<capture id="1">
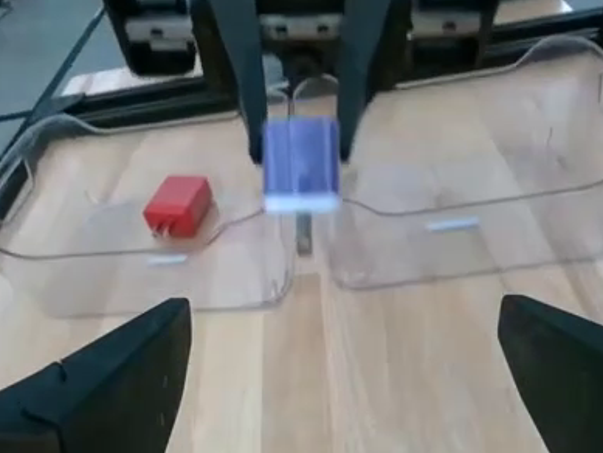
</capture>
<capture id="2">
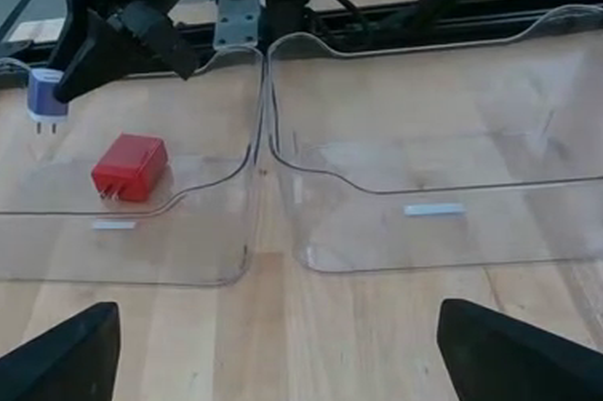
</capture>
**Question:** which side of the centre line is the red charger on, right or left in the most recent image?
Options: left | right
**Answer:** left

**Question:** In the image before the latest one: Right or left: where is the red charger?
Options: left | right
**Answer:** left

